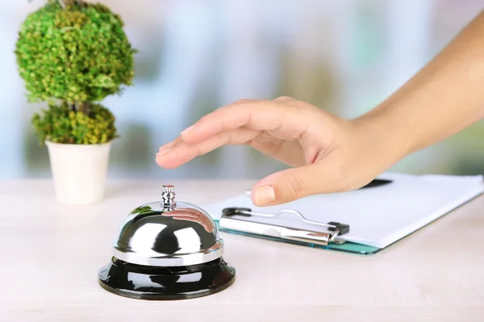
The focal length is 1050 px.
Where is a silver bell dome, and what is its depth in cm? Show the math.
Position in the image: (167, 253)
Endpoints: (99, 269), (222, 246)
Apparent size = sqrt((222 - 99)^2 + (269 - 246)^2) = 125 px
Actual size ≈ 8.7 cm
Distance from the camera = focal length * actual size / apparent size = 1050 * 8.7 / 125 = 73.1 cm
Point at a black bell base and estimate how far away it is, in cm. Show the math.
Position in the image: (165, 280)
Endpoints: (99, 280), (235, 277)
Apparent size = sqrt((235 - 99)^2 + (280 - 277)^2) = 136 px
Actual size ≈ 9.3 cm
Distance from the camera = focal length * actual size / apparent size = 1050 * 9.3 / 136 = 71.8 cm
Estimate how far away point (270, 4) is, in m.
1.180
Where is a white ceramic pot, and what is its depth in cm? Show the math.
Position in the image: (79, 171)
Endpoints: (73, 144), (85, 204)
Apparent size = sqrt((85 - 73)^2 + (204 - 144)^2) = 61 px
Actual size ≈ 5.8 cm
Distance from the camera = focal length * actual size / apparent size = 1050 * 5.8 / 61 = 99.8 cm
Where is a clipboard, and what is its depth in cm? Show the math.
Position in the image: (289, 233)
Endpoints: (215, 220), (380, 249)
Apparent size = sqrt((380 - 215)^2 + (249 - 220)^2) = 168 px
Actual size ≈ 13.4 cm
Distance from the camera = focal length * actual size / apparent size = 1050 * 13.4 / 168 = 83.8 cm
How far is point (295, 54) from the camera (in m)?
1.197
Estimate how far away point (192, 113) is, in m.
1.195
